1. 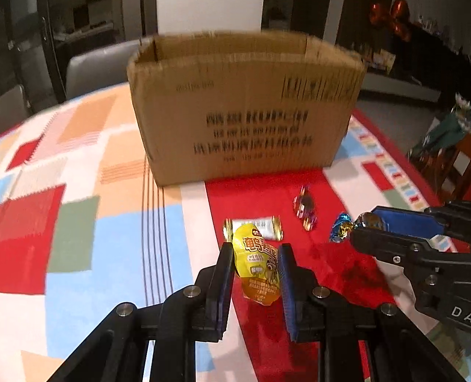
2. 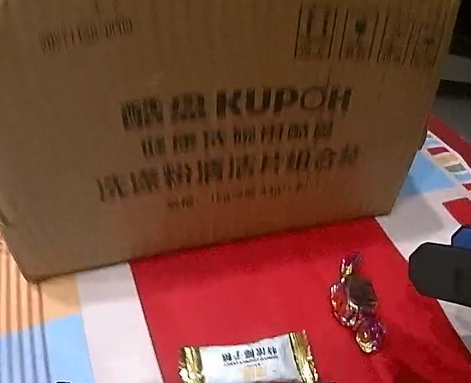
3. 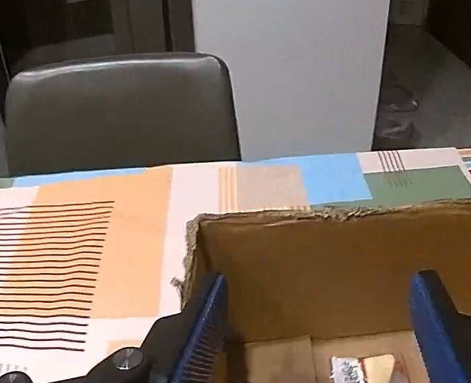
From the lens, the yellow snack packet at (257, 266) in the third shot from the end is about 10 cm away.
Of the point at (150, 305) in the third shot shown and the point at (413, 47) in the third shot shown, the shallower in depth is the point at (150, 305) in the third shot shown.
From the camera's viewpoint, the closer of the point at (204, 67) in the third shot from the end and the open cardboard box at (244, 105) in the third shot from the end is the point at (204, 67) in the third shot from the end.
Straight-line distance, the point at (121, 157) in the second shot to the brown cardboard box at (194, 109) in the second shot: 4 cm.
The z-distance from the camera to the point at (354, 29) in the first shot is 169 cm.
